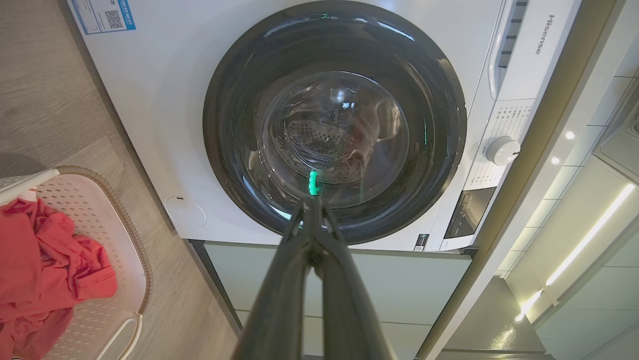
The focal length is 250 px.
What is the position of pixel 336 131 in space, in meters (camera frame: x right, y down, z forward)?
(0.036, -0.080, 0.485)

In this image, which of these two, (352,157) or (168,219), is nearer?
(352,157)

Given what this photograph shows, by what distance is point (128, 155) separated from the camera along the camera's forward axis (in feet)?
1.841

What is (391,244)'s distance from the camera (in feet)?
2.045

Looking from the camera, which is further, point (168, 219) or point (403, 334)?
point (403, 334)

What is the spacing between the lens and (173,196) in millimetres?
614

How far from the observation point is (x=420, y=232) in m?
0.585

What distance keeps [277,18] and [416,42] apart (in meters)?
0.199

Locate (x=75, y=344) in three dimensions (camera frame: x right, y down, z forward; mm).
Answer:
(-386, 275, 361)

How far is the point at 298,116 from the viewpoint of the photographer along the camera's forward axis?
0.476 m

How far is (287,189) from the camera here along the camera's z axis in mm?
545

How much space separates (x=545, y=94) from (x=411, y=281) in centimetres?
57.0

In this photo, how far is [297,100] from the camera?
0.454 meters

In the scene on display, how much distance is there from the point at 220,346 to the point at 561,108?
4.403 ft

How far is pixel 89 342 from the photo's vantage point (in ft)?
1.200

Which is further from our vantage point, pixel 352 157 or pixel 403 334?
pixel 403 334

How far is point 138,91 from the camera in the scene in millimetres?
466

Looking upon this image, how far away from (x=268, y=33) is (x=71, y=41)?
0.390 metres

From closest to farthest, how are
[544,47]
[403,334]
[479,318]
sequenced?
[544,47] → [403,334] → [479,318]

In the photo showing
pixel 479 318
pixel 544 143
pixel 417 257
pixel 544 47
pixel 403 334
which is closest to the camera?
pixel 544 47

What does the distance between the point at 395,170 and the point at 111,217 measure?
0.507 metres

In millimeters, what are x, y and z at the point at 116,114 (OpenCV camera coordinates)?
(-440, -127, 522)

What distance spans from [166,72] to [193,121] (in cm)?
9.6
